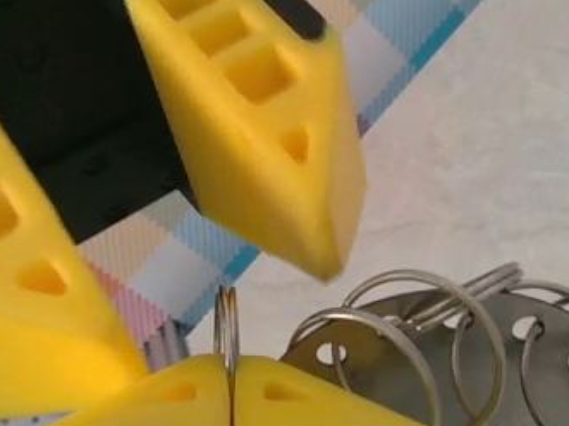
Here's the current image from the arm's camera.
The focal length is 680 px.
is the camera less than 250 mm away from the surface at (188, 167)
yes

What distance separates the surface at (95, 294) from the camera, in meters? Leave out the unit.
0.087

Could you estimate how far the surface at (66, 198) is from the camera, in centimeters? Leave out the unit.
15.5

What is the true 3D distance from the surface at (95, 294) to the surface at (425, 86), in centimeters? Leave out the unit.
69.0

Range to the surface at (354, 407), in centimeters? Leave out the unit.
7.9

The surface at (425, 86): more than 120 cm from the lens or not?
no

